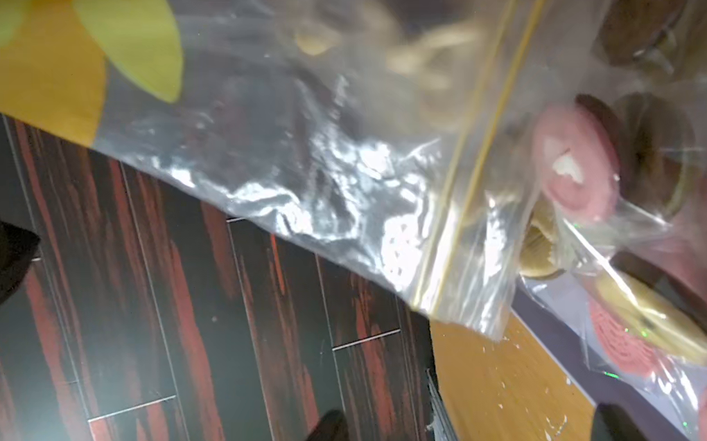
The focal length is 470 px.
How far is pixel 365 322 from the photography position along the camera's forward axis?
824 millimetres

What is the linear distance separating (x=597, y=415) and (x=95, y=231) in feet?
2.583

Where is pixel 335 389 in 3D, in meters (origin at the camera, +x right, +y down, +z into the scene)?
(-0.018, 0.263, 0.848)

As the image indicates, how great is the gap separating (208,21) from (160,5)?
1.2 centimetres

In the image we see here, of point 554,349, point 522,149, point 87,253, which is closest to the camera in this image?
point 522,149

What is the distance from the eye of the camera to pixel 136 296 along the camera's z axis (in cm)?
78.6

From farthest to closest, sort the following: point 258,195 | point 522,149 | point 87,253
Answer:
point 87,253, point 258,195, point 522,149

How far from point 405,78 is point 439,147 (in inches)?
0.62

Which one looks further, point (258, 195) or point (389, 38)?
point (258, 195)

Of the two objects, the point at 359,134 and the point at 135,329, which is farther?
the point at 135,329

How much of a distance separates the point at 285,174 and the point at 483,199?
4.9cm

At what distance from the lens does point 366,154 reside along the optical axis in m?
0.106

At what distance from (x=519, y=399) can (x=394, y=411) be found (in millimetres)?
551

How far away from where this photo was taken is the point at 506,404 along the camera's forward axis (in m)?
0.384

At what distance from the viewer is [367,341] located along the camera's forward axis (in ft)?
2.731

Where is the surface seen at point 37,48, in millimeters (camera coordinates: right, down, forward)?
(-77, -42, 135)

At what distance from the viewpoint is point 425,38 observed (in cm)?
9.4

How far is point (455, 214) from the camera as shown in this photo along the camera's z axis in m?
0.099

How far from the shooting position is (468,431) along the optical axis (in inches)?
22.93

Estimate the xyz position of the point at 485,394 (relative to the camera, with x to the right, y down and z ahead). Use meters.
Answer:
(0.132, 0.157, 0.453)

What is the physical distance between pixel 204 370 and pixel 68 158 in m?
0.346

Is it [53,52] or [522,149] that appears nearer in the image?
[522,149]

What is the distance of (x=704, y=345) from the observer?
0.301 feet
